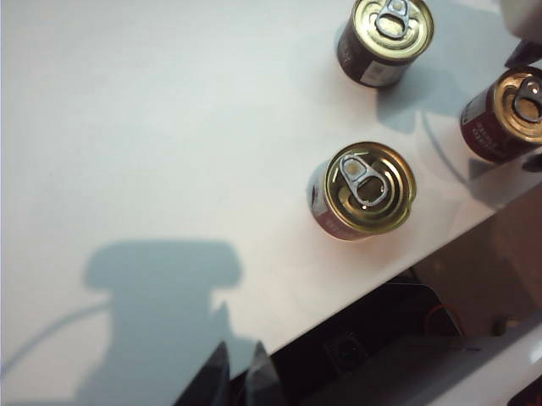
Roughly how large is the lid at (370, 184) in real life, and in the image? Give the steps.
Physical size ~ 5.3 cm
Edge pixels: (370, 142), (370, 233)
Size in the image = 233 - 142 = 91 px
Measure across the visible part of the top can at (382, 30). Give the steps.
Physical size ~ 5.0 cm
Edge pixels: (355, 30), (433, 30)
Size in the image = 433 - 355 = 78 px
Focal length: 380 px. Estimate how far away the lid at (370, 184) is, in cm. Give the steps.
Distance = focal length * physical size / size in the image = 380 * 5.3 / 91 = 22.1 cm
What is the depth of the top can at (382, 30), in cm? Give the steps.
Distance = focal length * physical size / size in the image = 380 * 5.0 / 78 = 24.4 cm
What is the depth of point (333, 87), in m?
0.268
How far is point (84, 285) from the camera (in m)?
0.219
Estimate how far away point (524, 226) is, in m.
1.177
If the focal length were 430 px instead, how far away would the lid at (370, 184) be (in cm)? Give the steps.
Distance = focal length * physical size / size in the image = 430 * 5.3 / 91 = 25.0 cm
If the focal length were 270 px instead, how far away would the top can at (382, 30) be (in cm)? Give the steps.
Distance = focal length * physical size / size in the image = 270 * 5.0 / 78 = 17.3 cm
